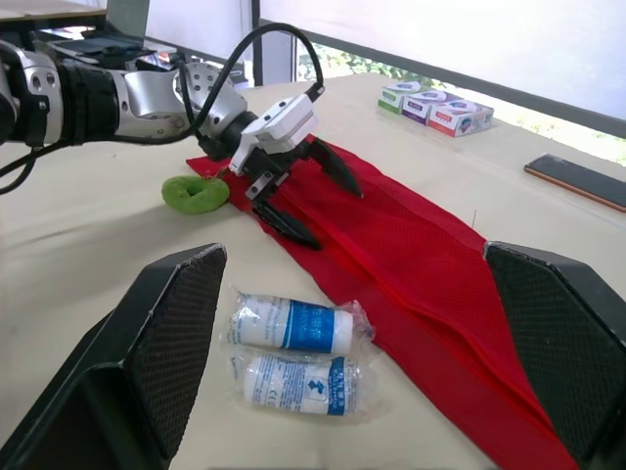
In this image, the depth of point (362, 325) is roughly twenty-seven centimetres.
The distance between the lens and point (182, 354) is seven centimetres.
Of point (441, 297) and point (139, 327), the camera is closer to point (139, 327).
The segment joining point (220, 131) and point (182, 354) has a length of thirty-one centimetres.
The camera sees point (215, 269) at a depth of ten centimetres.
